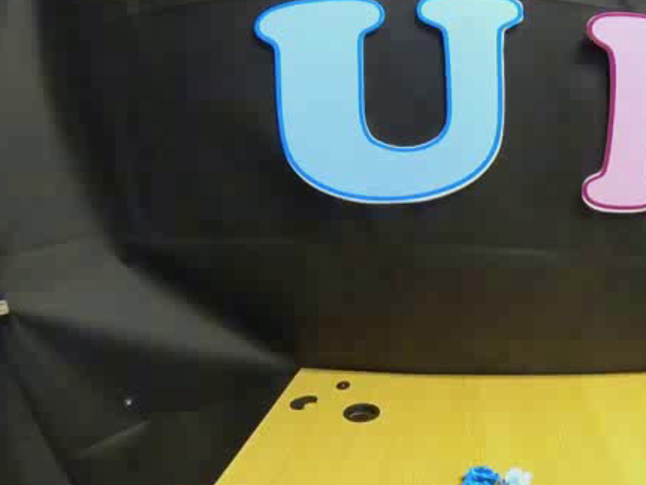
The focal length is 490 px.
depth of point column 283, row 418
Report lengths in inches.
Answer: 24.7in
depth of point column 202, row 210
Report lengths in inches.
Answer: 25.7in
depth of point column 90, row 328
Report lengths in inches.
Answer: 25.4in
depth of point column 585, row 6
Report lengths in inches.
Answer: 17.3in
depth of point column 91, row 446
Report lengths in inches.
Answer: 24.5in
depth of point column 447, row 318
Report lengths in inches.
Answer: 24.7in
